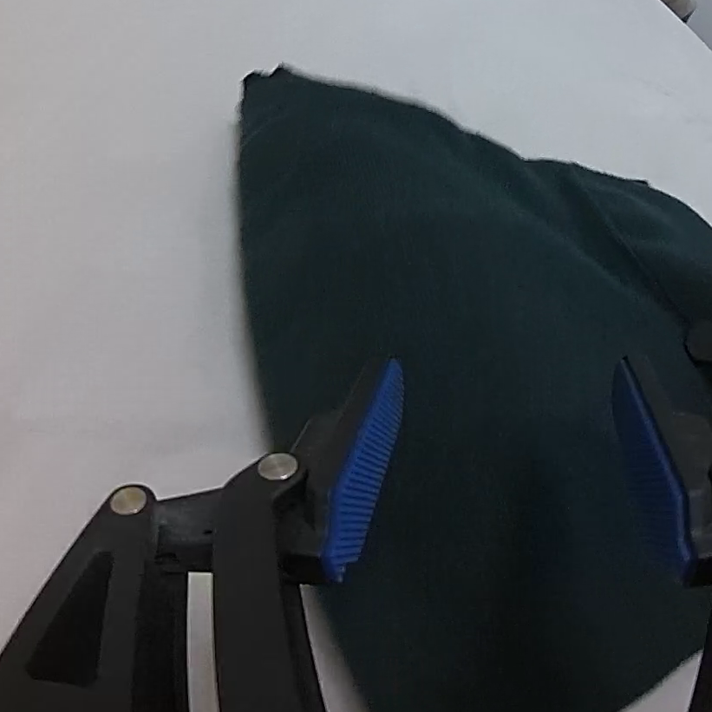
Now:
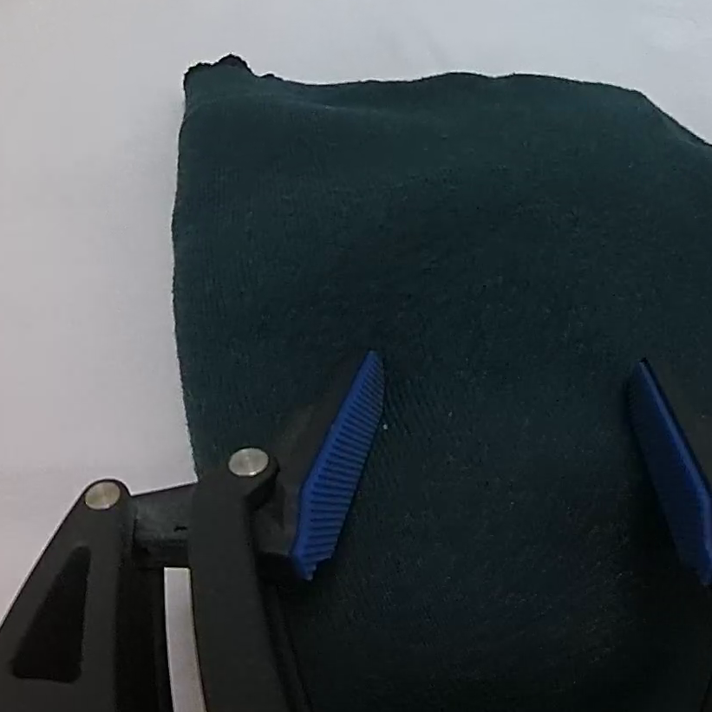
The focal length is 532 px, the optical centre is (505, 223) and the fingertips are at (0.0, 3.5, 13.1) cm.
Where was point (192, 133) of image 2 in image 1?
[250, 140]
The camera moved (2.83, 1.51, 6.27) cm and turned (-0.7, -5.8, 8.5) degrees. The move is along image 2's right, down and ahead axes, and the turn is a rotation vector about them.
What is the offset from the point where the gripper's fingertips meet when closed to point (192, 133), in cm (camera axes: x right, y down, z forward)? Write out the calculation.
In image 1: (250, 140)
Lens distortion: too large to triangulate
Depth ≈ 16.1 cm
Right of the camera ≈ -10.9 cm
Down from the camera ≈ -3.1 cm
Offset = (right, down, depth) - fingertips = (-10.9, -3.1, 16.1) - (0.0, 3.5, 13.1) = (-10.9, -6.6, 3.0) cm
Between the fingers? no
